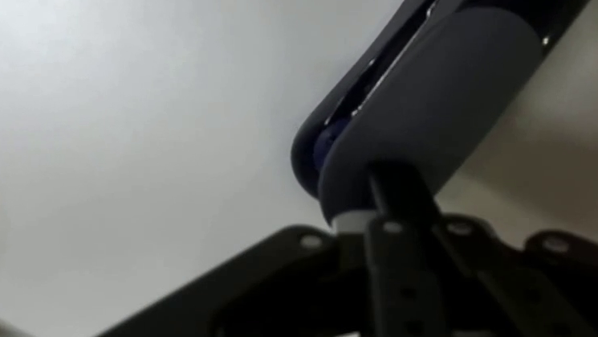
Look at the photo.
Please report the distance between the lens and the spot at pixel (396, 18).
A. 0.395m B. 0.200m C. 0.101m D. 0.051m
B. 0.200m

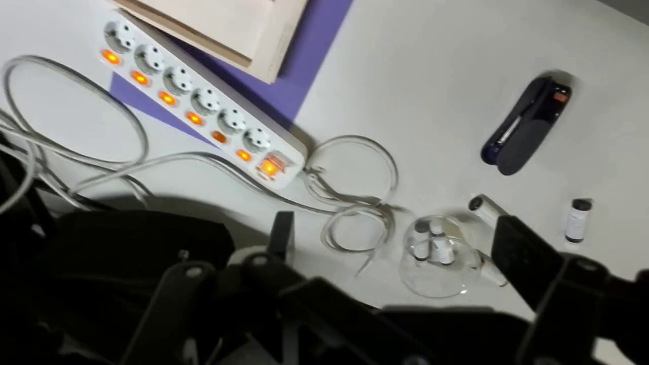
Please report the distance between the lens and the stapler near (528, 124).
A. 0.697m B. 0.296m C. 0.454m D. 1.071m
C. 0.454m

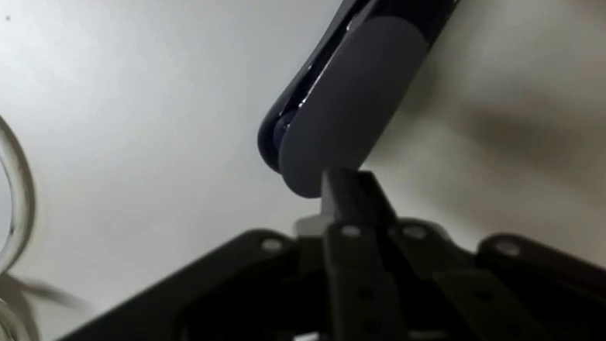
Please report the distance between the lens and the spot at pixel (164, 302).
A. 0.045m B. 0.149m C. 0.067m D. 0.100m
D. 0.100m

